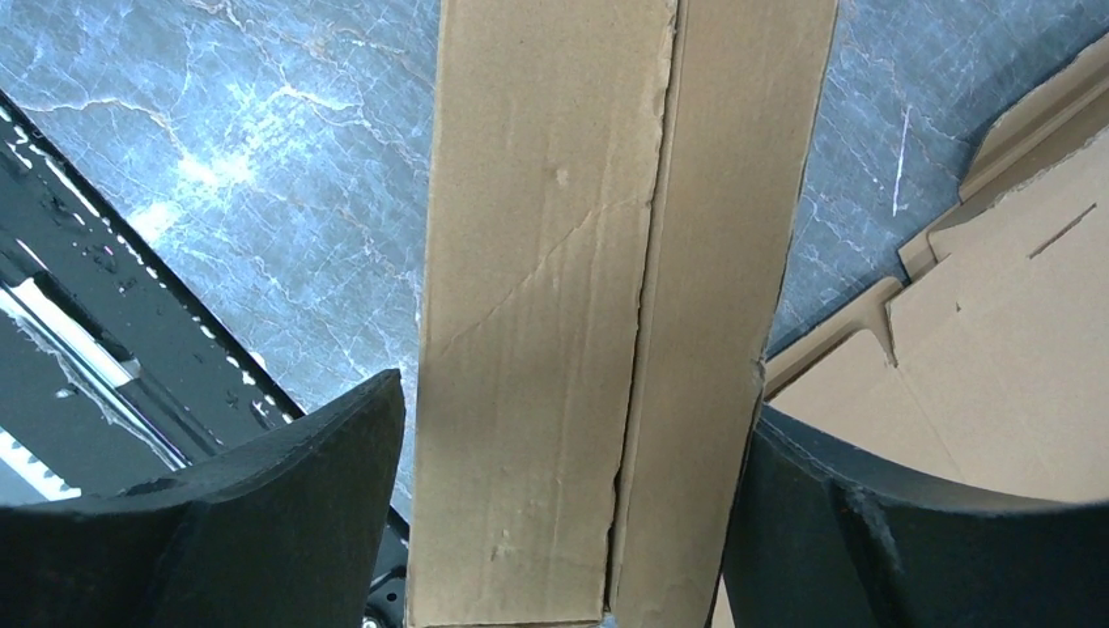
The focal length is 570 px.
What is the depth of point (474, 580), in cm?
12.0
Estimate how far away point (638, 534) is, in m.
0.116
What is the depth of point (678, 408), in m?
0.108
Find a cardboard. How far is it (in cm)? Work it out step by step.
Location: (602, 280)
Opposite edges: (424, 302), (769, 322)
Apparent size = sqrt((769 - 424)^2 + (322 - 302)^2) = 346 px
Physical size ≈ 6.4 cm
Depth = focal length * physical size / apparent size = 570 * 6.4 / 346 = 10.5 cm
